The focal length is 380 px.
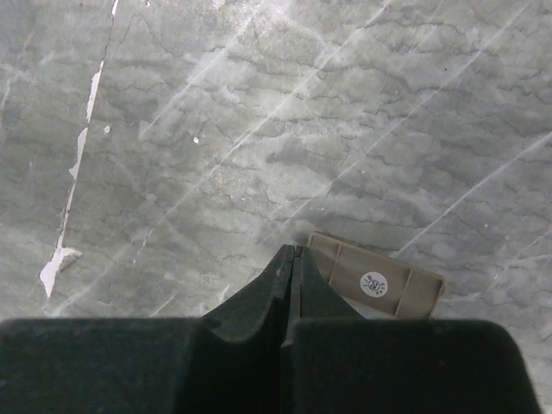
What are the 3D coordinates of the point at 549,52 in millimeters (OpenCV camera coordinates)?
(94, -53, 119)

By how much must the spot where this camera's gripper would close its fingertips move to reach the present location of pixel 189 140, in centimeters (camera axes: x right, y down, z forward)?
(-4.1, -4.4, 0.1)

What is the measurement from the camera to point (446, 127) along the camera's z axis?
0.436 feet

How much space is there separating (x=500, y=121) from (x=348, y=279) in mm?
86

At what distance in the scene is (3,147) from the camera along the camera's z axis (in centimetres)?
16.5

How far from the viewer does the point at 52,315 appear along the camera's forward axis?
19.1cm

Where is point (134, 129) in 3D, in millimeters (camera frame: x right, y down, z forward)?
(-55, -31, 153)

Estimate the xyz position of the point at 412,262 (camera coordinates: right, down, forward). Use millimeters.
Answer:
(57, 23, 152)

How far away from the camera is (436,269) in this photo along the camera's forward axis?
15.2cm

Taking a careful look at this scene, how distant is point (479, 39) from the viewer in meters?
0.122

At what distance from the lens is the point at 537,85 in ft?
0.404

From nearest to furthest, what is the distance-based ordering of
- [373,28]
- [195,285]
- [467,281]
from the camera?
[373,28] → [467,281] → [195,285]

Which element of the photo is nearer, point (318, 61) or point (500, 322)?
point (318, 61)

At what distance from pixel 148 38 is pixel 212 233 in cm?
7.9

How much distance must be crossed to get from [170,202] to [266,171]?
0.043m

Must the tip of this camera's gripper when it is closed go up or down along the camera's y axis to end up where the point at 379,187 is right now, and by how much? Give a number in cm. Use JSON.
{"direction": "up", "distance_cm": 2.6}

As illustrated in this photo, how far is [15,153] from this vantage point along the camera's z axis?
16.5 cm

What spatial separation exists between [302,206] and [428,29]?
79 mm

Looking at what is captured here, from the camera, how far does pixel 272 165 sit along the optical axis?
14.8 centimetres

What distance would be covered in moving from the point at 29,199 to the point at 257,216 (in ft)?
0.329

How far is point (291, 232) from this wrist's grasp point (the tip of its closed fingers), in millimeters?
10

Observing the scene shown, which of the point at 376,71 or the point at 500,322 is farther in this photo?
the point at 500,322

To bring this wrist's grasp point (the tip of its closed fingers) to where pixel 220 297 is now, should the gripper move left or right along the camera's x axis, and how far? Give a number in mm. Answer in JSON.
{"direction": "left", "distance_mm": 32}

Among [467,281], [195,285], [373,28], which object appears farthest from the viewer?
[195,285]

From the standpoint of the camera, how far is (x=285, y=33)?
5.19 inches

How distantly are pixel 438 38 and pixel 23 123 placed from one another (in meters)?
0.164
